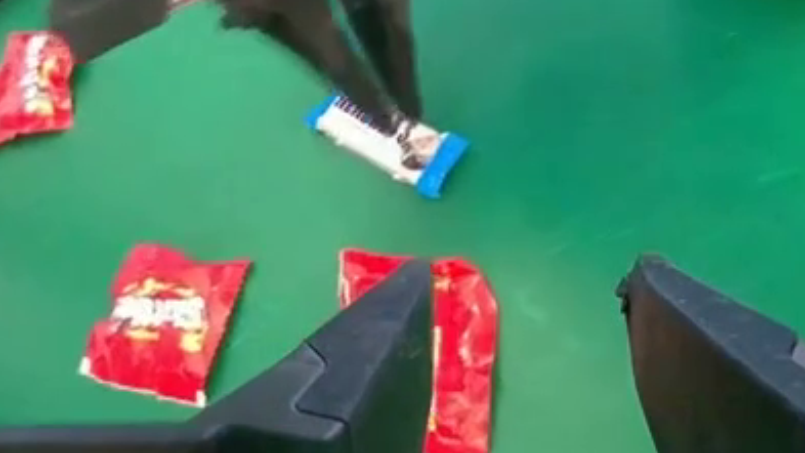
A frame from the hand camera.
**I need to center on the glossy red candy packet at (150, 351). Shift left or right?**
Left

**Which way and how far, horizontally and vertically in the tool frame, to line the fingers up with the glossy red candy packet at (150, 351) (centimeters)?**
16.6 centimeters to the left, 13.8 centimeters down

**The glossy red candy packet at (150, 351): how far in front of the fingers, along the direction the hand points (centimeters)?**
About 17.2 centimeters

